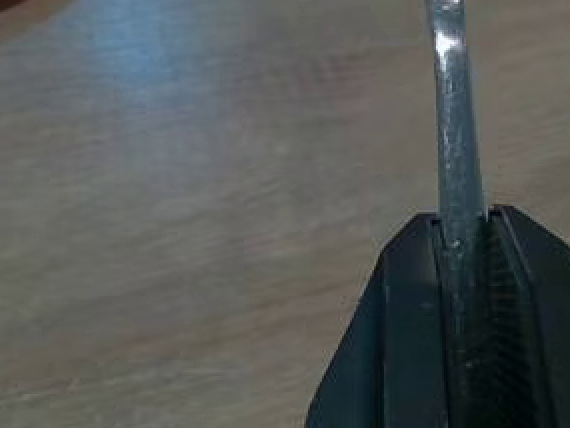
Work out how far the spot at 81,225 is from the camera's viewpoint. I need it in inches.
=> I'd estimate 10.3 in.
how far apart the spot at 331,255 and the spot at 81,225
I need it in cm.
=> 7.9 cm or so.
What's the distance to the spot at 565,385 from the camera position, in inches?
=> I'd estimate 2.9 in.
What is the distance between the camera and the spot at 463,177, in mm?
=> Somewhere near 105 mm.
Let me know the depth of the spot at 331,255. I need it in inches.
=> 9.7 in.
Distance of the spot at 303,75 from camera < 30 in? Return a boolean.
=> True
